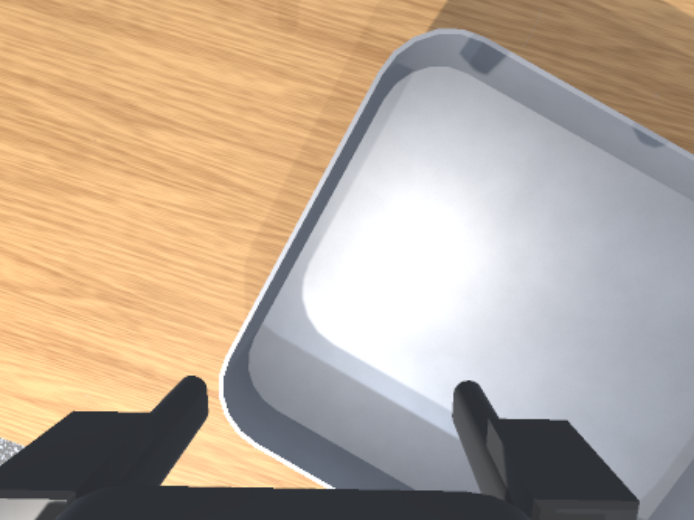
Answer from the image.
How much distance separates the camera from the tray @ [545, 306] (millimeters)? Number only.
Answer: 226
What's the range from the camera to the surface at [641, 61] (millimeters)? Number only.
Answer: 213
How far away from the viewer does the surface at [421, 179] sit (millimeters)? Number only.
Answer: 228
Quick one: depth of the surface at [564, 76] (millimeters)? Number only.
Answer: 218
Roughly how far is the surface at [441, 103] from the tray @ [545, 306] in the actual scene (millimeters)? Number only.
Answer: 132
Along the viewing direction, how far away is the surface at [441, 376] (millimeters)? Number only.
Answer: 237
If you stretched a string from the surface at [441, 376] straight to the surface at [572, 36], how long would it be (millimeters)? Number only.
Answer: 206
